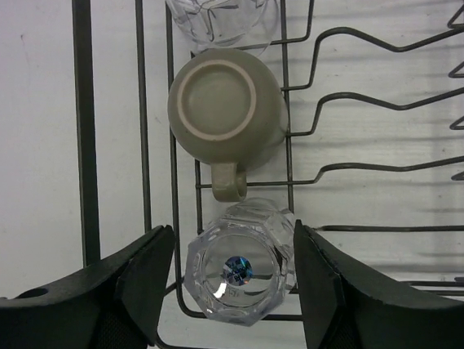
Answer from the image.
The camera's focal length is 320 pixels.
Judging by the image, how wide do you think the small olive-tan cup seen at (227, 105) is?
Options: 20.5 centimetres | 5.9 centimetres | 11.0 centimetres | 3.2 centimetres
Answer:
5.9 centimetres
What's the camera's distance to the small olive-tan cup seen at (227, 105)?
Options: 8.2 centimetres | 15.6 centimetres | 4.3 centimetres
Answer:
15.6 centimetres
